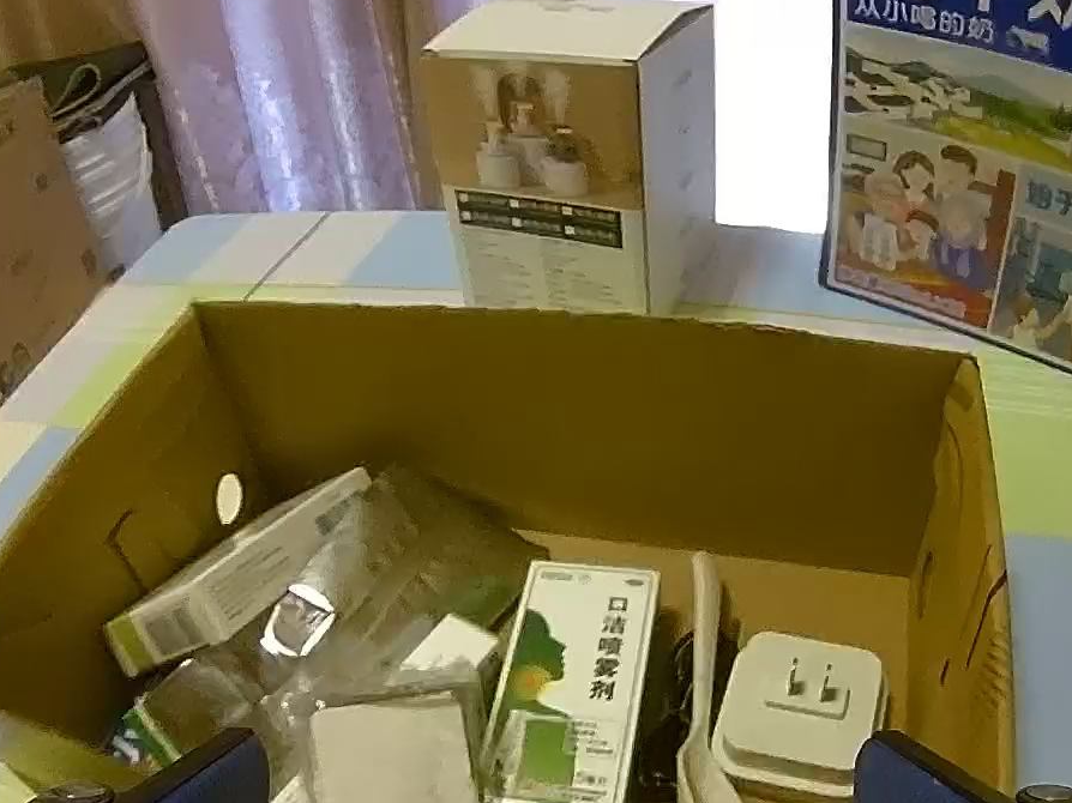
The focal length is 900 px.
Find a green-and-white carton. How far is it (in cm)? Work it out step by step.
Location: (572, 689)
Endpoints: (498, 684), (642, 699)
Size in pixels = sqrt((642 - 498)^2 + (699 - 684)^2) = 145 px
True size ≈ 5.6 cm
Distance from the camera = focal length * true size / size in pixels = 900 * 5.6 / 145 = 34.8 cm
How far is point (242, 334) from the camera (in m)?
0.383
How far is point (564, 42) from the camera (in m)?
0.432
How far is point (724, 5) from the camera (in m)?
1.185
